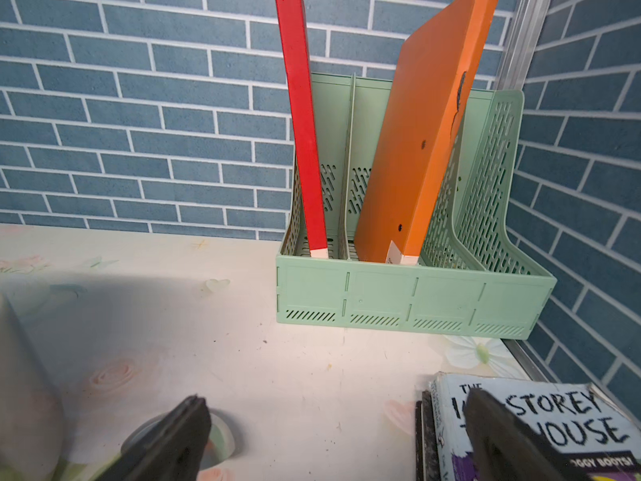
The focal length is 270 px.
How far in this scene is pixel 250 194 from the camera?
56.0 centimetres

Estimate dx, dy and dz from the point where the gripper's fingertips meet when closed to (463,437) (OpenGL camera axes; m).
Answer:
(0.103, -0.083, -0.100)

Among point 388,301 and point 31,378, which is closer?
point 31,378

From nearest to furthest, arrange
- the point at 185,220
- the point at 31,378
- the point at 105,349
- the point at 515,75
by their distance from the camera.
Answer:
the point at 31,378 < the point at 105,349 < the point at 515,75 < the point at 185,220

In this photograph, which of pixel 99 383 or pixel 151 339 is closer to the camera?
pixel 99 383

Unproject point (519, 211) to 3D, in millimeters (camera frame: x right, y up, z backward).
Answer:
(315, 42, -417)

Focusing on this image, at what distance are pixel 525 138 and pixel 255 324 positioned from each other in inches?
19.07

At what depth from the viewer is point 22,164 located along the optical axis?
54.6cm

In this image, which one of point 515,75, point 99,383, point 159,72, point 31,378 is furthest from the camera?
point 159,72

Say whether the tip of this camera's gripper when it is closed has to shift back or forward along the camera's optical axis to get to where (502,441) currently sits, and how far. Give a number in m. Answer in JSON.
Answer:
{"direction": "back", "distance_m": 0.023}

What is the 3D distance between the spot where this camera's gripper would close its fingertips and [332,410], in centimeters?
18.4

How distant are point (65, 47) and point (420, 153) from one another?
59.8cm

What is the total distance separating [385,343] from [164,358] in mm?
250

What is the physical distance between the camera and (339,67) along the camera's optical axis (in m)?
0.46

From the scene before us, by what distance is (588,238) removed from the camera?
0.31m

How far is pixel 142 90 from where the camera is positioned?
49.7cm

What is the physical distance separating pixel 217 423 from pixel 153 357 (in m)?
0.11

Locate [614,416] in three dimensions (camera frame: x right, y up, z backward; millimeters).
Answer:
(223, -124, -192)

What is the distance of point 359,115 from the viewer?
44.9 centimetres

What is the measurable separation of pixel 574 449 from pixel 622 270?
19.4 centimetres

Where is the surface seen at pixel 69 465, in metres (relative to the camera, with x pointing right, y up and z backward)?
(-0.186, -0.155, -0.202)

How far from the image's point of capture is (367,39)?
441 millimetres

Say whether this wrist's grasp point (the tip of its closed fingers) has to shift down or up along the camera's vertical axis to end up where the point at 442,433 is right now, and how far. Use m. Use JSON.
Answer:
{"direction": "down", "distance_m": 0.086}

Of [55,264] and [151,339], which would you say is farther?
[55,264]

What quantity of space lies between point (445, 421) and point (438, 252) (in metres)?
0.29

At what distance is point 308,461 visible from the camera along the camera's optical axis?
0.695ft

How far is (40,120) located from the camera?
0.52m
